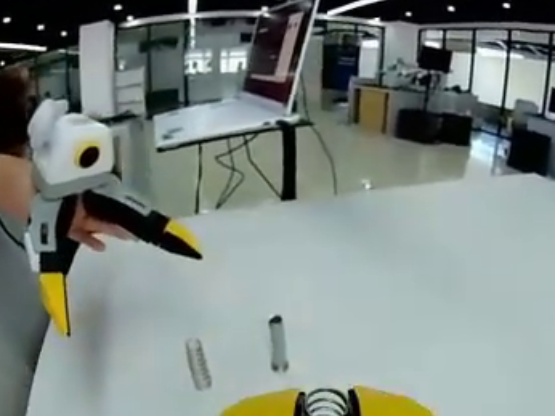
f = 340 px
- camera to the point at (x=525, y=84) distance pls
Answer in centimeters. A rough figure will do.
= 424
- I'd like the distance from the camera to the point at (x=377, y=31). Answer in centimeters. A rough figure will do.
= 536
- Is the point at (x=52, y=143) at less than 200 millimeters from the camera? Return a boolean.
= false
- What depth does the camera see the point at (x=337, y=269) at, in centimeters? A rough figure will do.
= 42
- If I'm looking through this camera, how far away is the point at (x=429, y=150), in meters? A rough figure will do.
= 4.44
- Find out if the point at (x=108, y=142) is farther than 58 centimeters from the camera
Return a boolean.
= false
